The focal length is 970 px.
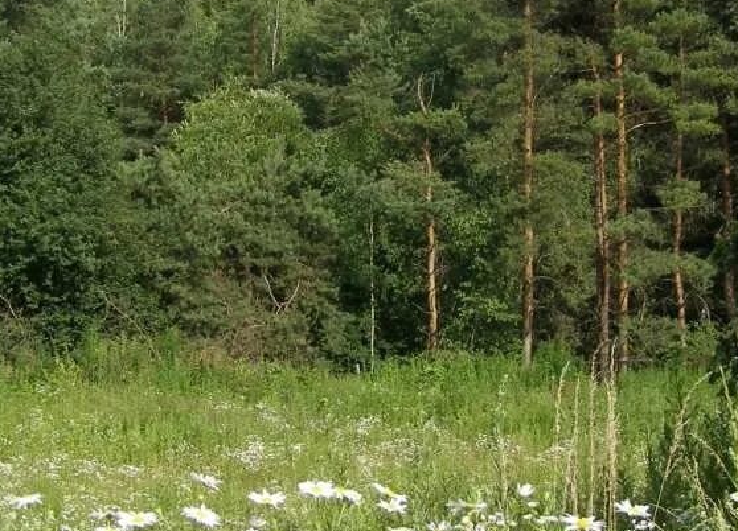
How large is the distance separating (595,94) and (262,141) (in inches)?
402

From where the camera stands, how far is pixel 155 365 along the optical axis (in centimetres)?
1568

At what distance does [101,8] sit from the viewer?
137 ft

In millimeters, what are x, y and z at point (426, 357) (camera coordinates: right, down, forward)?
(1143, 1807, 19344)

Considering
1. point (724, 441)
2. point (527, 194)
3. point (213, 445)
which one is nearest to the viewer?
point (724, 441)

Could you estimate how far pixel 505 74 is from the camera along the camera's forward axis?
18.6 metres

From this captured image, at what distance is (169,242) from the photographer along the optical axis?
19.3 m

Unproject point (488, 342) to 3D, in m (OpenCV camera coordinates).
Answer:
(2.52, 1.61, 20.52)

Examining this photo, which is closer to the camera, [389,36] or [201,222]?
[201,222]

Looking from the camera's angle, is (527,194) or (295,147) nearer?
(527,194)

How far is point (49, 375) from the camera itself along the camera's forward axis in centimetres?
1441

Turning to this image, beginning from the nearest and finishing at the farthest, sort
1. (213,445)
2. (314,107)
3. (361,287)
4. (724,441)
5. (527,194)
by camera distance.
(724,441), (213,445), (527,194), (361,287), (314,107)

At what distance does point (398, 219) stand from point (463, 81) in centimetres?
346

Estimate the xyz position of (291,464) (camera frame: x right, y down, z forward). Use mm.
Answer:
(-621, 1591, 7894)

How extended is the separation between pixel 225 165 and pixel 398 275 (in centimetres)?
500

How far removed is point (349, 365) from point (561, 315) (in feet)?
15.0

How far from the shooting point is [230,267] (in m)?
19.7

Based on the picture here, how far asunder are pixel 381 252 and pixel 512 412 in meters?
10.8

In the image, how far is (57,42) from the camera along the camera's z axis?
19.8 metres

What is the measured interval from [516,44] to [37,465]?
12.9 meters

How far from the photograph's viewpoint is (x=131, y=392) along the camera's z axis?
1277cm

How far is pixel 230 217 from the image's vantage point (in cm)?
1940

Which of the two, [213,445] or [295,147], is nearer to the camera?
[213,445]
